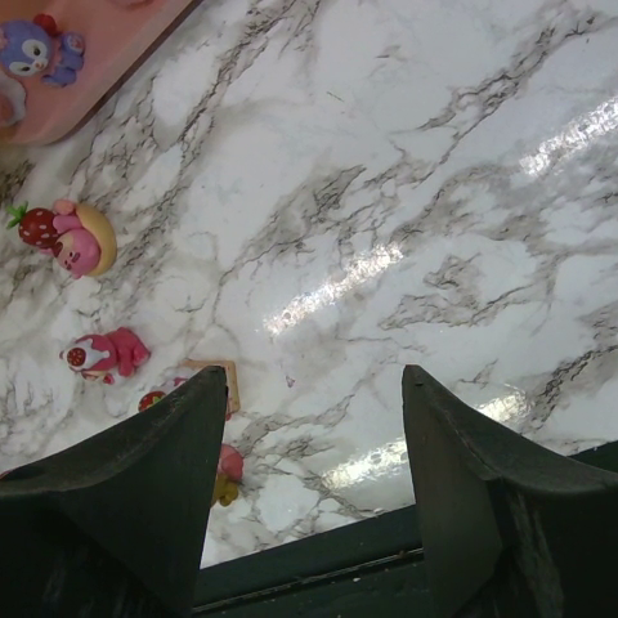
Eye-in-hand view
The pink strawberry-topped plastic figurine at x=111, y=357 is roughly 50 millimetres across.
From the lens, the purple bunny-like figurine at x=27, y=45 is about 321 millimetres away.
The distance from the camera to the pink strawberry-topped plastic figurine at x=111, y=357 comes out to 380 millimetres.
